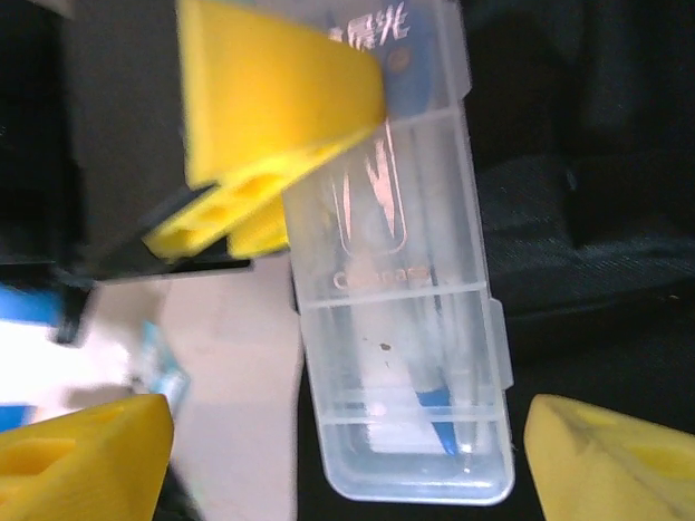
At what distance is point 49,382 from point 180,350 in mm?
237

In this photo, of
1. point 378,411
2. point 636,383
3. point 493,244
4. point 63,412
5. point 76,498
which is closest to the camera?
point 76,498

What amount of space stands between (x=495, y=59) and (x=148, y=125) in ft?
0.578

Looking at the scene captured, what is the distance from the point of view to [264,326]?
442 mm

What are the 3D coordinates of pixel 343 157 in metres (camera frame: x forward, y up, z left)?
(0.088, 0.021, 0.001)

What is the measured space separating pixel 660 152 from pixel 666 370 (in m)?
0.080

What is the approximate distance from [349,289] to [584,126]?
5.68 inches

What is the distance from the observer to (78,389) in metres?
0.676

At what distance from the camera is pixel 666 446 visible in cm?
7.1

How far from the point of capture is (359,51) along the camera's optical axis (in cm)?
8.0

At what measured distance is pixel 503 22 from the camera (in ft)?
0.668

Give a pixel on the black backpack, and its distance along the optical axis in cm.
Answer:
[591, 215], 15.8 cm

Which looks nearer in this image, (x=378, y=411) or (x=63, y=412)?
(x=378, y=411)

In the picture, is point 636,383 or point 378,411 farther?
point 636,383

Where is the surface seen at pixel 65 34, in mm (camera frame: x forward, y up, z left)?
(99, 52, 65)

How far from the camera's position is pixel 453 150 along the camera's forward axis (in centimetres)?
8.1

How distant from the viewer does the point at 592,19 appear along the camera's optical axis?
172 mm

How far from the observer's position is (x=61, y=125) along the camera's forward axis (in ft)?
0.336
